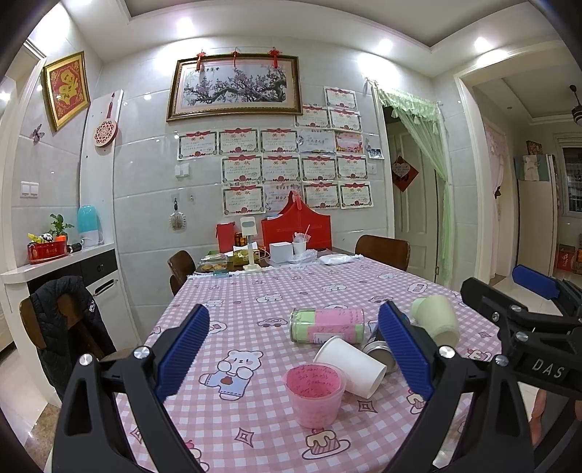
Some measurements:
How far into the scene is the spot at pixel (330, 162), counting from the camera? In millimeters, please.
Roughly 1547 millimeters from the viewpoint.
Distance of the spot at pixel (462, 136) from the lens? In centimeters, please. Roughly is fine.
It's 159 centimeters away.
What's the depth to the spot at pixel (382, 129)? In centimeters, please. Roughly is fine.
The spot at pixel (382, 129) sits about 162 centimeters away.
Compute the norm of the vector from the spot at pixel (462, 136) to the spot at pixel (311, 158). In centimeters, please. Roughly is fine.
Roughly 166 centimeters.
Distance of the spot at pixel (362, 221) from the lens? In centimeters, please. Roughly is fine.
The camera is 167 centimeters from the spot at pixel (362, 221).
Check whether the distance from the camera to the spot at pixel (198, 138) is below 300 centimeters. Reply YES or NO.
YES.
